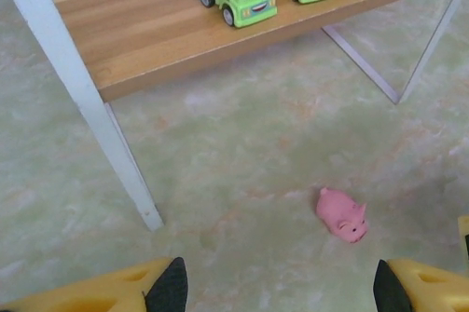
Prompt: If I'm looking through this camera, how far away is the pink pig toy? Round it.
Response: 30 cm

Prompt: open gripper how much for the pink pig toy? Round it.
Response: 4 cm

